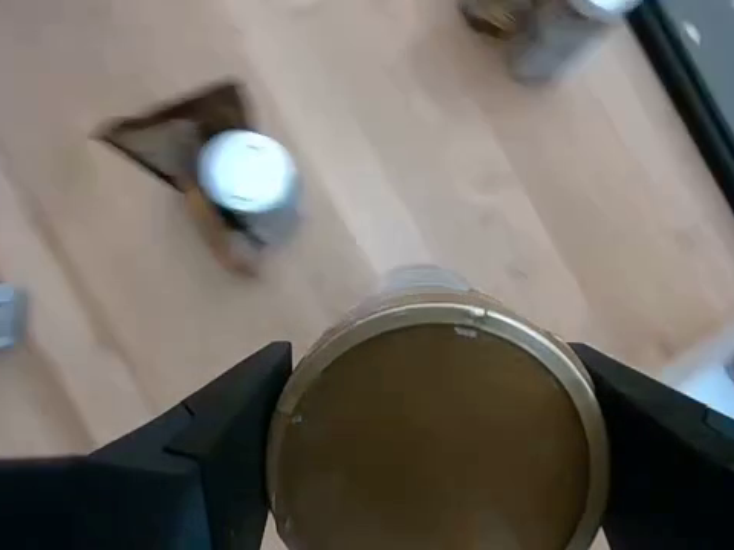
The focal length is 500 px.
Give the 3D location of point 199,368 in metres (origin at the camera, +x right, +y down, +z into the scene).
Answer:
(-0.123, 0.069, 0.367)

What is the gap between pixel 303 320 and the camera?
0.38 meters

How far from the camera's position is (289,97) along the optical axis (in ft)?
1.27

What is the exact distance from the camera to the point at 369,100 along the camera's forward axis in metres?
0.39

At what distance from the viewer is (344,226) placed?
15.18 inches

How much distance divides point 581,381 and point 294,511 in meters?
0.05

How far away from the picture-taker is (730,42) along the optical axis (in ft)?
1.41

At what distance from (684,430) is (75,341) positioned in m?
0.39

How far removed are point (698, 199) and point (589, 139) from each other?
0.365 ft

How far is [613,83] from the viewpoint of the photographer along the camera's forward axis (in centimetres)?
41.7

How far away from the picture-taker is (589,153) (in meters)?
0.41

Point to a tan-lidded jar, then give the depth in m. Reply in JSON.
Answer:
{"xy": [436, 413], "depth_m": 0.077}

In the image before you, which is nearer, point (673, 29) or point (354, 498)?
point (354, 498)

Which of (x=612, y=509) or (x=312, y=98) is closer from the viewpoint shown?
(x=612, y=509)

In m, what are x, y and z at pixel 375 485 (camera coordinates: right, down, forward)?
(0.001, 0.034, 0.079)

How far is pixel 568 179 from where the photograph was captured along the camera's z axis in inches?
16.05

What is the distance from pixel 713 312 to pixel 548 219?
0.550ft
